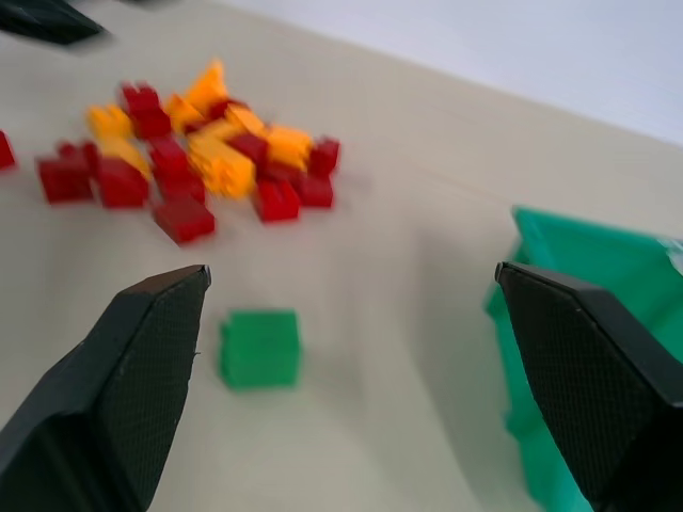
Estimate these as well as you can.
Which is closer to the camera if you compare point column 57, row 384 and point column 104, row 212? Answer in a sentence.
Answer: Comparing point column 57, row 384 and point column 104, row 212, the smaller distance from the camera belongs to point column 57, row 384.
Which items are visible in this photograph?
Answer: The photograph shows a green block, a pile of red and yellow-orange pieces, a green container, dark gripper fingers and a pale surface.
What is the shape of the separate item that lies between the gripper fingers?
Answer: Roughly cubic
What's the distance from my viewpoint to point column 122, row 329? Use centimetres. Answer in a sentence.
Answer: The depth of point column 122, row 329 is 6.6 centimeters.
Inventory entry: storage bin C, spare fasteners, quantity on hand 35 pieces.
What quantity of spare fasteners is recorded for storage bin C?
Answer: 35 pieces
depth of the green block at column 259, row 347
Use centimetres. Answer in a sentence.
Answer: The estimated depth of the green block at column 259, row 347 from the camera is 21.9 centimeters.
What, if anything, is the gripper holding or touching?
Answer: The gripper does not appear to be holding anything, as its fingers are open.
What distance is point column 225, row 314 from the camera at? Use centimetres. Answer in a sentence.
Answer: From the viewpoint of this photo, point column 225, row 314 is 26.4 centimeters away.
